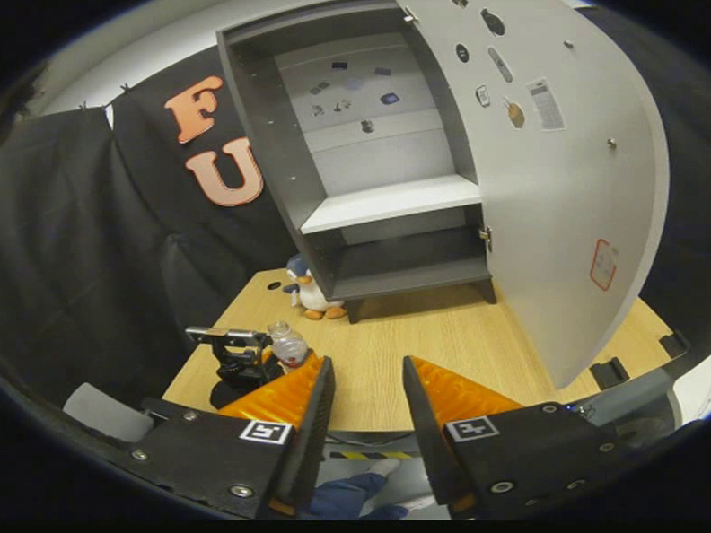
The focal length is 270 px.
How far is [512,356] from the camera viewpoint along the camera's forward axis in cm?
46.4

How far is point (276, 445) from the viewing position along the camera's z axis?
6.1cm

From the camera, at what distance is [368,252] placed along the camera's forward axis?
2.792 feet

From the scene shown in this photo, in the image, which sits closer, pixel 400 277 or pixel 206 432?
pixel 206 432

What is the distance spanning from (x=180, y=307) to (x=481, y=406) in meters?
1.477

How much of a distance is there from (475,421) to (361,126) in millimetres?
827

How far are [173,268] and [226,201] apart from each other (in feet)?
1.518

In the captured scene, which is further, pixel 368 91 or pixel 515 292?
pixel 368 91

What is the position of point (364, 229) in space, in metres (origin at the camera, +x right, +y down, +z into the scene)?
(0.031, -0.142, 0.913)

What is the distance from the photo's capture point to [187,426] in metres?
0.061

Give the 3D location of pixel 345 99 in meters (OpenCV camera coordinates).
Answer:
(-0.034, -0.561, 0.649)

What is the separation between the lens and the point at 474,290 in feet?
2.303

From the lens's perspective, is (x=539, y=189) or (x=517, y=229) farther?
(x=517, y=229)

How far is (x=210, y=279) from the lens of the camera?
1.179 meters

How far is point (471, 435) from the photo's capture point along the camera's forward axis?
0.062m

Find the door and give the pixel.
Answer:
[558,165]

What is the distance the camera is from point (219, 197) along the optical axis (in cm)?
98.8

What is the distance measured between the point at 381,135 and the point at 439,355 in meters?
0.694
